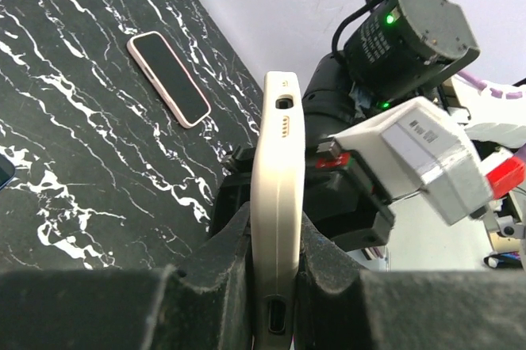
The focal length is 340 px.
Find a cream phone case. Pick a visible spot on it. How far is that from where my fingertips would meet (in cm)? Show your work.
Where the fingertips would meet: at (271, 204), depth ≈ 14.9 cm
Cream phone case: at (277, 181), depth ≈ 8.1 cm
Forward = object depth − fingertip depth = 8.1 − 14.9 = -6.8 cm
Right of the fingertips ≈ 0.2 cm
Down from the fingertips ≈ -1.3 cm
Distance = √(forward² + right² + down²) = √((-6.8)² + 0.2² + (-1.3)²) = 6.9 cm
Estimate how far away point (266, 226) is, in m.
0.081
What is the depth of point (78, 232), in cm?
34.5
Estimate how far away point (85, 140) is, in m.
0.384
